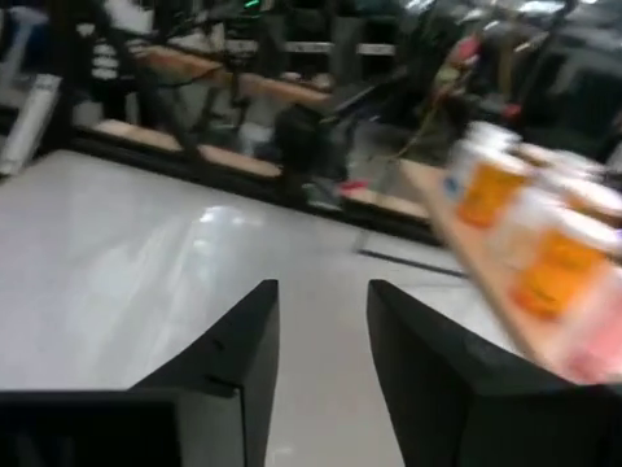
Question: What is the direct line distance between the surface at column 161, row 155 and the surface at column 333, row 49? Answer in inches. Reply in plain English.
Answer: The surface at column 333, row 49 lies at a distance from the surface at column 161, row 155 of about 14.3 inches.

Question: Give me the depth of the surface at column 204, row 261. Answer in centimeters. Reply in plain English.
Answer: In camera coordinates, the surface at column 204, row 261 has a depth of 49.2 centimeters.

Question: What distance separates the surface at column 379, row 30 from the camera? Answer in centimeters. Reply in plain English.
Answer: Looking through the camera, the surface at column 379, row 30 is about 43.7 centimeters away.

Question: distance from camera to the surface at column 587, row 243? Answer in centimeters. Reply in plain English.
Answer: Measured from the camera, the surface at column 587, row 243 is 26.1 centimeters away.

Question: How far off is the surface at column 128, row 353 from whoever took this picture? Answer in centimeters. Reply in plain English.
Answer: The estimated depth of the surface at column 128, row 353 from the camera is 34.6 centimeters.

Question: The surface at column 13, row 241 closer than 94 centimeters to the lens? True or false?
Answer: true

